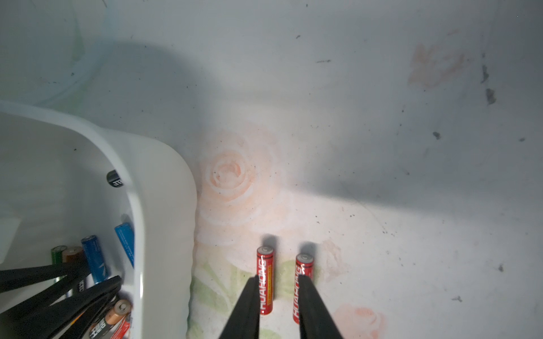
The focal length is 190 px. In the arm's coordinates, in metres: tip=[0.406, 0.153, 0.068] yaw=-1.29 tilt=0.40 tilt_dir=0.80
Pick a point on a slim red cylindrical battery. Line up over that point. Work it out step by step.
Slim red cylindrical battery: at (264, 252)
Spot straight below the gripper: (287, 234)
Offset right in the image ≈ -0.016 m
Offset up in the image ≈ -0.011 m
Image right, in the arm's axes = (cos(yaw), sin(yaw)) = (cos(-1.29), sin(-1.29)) = (0.277, -0.961)
Image up, in the arm's axes = (-sin(yaw), cos(yaw)) = (0.961, 0.277)
Move = offset right × image right + offset up × image up = -0.016 × (0.277, -0.961) + (-0.011) × (0.961, 0.277) = (-0.015, 0.012) m
Target = tip + move = (0.406, 0.153) + (-0.015, 0.012) = (0.391, 0.165) m
Length of the move = √((-0.015)² + 0.012²) = 0.019 m
Lined up before the move (within 0.02 m)? 0.019 < 0.02, so yes
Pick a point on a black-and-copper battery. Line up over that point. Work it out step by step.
Black-and-copper battery: at (72, 254)
Spot straight below the gripper: (287, 234)
Offset right in the image ≈ -0.199 m
Offset up in the image ≈ -0.031 m
Image right, in the arm's axes = (cos(yaw), sin(yaw)) = (cos(-1.29), sin(-1.29)) = (0.277, -0.961)
Image up, in the arm's axes = (-sin(yaw), cos(yaw)) = (0.961, 0.277)
Move = offset right × image right + offset up × image up = -0.199 × (0.277, -0.961) + (-0.031) × (0.961, 0.277) = (-0.085, 0.183) m
Target = tip + move = (0.406, 0.153) + (-0.085, 0.183) = (0.321, 0.336) m
Length of the move = √((-0.085)² + 0.183²) = 0.202 m
Lined up before the move (within 0.02 m)? 0.202 ≥ 0.02, so no
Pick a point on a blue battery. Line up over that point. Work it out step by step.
Blue battery: at (89, 241)
Spot straight below the gripper: (287, 234)
Offset right in the image ≈ -0.187 m
Offset up in the image ≈ -0.021 m
Image right, in the arm's axes = (cos(yaw), sin(yaw)) = (cos(-1.29), sin(-1.29)) = (0.277, -0.961)
Image up, in the arm's axes = (-sin(yaw), cos(yaw)) = (0.961, 0.277)
Move = offset right × image right + offset up × image up = -0.187 × (0.277, -0.961) + (-0.021) × (0.961, 0.277) = (-0.072, 0.174) m
Target = tip + move = (0.406, 0.153) + (-0.072, 0.174) = (0.334, 0.327) m
Length of the move = √((-0.072)² + 0.174²) = 0.188 m
Lined up before the move (within 0.02 m)? 0.188 ≥ 0.02, so no
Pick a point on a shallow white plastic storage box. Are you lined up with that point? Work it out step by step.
Shallow white plastic storage box: at (59, 154)
Spot straight below the gripper: (287, 234)
Offset right in the image ≈ -0.220 m
Offset up in the image ≈ 0.055 m
Image right, in the arm's axes = (cos(yaw), sin(yaw)) = (cos(-1.29), sin(-1.29)) = (0.277, -0.961)
Image up, in the arm's axes = (-sin(yaw), cos(yaw)) = (0.961, 0.277)
Move = offset right × image right + offset up × image up = -0.220 × (0.277, -0.961) + 0.055 × (0.961, 0.277) = (-0.008, 0.227) m
Target = tip + move = (0.406, 0.153) + (-0.008, 0.227) = (0.398, 0.380) m
Length of the move = √((-0.008)² + 0.227²) = 0.227 m
Lined up (within 0.02 m)? 0.227 ≥ 0.02, so no
